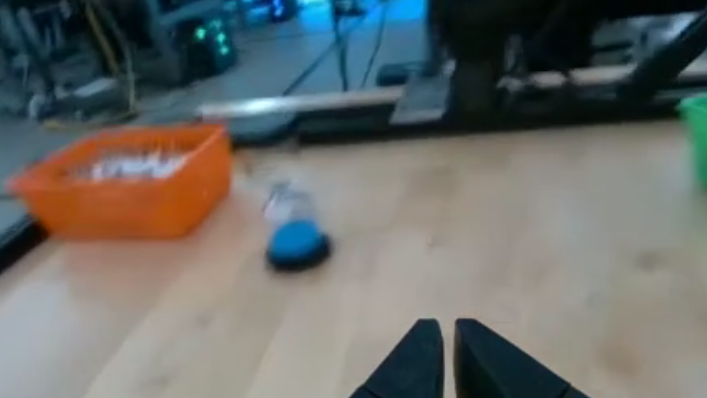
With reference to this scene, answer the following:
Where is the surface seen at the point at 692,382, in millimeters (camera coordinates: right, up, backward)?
(149, -80, -219)

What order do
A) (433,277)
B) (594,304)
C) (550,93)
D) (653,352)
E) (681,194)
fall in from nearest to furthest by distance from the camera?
(653,352) → (594,304) → (433,277) → (681,194) → (550,93)

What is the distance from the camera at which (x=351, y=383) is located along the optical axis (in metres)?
0.26

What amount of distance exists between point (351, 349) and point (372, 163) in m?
0.24

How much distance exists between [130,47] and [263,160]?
12.886 ft

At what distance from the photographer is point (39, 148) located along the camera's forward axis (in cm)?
347.5

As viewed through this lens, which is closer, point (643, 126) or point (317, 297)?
point (317, 297)

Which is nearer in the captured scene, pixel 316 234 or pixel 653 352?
pixel 653 352

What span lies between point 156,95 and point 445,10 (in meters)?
3.79

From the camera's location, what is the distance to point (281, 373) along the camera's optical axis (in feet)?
0.89

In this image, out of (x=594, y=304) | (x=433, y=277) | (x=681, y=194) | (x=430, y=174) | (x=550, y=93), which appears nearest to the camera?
(x=594, y=304)

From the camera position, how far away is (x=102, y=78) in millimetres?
4030

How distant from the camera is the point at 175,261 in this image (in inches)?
15.67

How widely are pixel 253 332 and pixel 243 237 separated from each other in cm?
11.6

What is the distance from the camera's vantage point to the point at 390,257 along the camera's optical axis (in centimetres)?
35.1

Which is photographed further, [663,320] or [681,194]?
[681,194]

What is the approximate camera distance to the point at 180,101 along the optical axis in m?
3.69

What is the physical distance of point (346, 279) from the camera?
1.107 ft

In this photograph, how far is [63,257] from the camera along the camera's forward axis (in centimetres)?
43.4

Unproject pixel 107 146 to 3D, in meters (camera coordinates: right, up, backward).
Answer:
(-0.224, 0.046, -0.511)

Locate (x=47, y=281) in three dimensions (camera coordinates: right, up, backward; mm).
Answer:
(-223, -61, -403)

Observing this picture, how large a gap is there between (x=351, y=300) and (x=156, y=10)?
4.07 meters

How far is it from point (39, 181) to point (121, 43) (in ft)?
12.86
